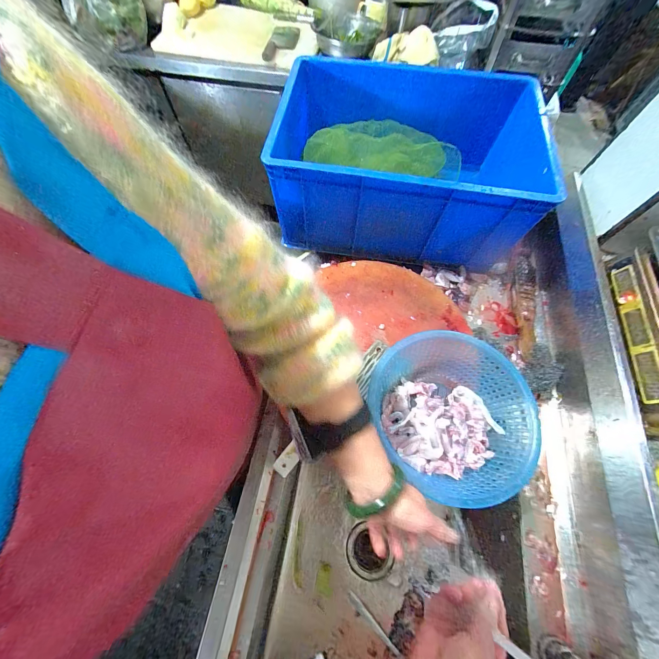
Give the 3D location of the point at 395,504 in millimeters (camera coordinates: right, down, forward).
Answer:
(69, 184, 296)

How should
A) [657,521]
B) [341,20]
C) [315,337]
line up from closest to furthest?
[315,337]
[657,521]
[341,20]

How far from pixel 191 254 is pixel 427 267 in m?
0.556

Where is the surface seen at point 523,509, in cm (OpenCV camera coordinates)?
(33.0, 30.7, 48.0)

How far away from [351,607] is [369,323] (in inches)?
24.14

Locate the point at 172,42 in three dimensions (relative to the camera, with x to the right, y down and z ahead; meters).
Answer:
(-0.592, -1.083, 1.065)

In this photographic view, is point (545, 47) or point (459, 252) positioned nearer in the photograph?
point (459, 252)

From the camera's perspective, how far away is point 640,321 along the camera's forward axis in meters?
0.466

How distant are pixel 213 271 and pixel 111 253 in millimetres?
69

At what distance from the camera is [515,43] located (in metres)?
0.892

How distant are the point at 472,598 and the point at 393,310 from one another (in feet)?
1.432

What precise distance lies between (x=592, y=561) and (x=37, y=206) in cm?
72.1

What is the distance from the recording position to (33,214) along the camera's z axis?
113mm

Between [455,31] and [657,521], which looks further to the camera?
[455,31]

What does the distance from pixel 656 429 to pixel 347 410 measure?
0.492 meters

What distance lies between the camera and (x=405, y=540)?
382mm

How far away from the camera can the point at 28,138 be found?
10.3 cm

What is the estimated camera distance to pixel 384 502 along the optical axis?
299 mm

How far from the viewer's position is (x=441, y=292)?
2.005ft

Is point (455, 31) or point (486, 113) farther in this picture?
point (455, 31)

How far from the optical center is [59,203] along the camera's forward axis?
117mm

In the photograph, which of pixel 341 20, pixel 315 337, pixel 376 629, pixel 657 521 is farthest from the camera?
pixel 341 20

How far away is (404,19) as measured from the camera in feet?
3.398
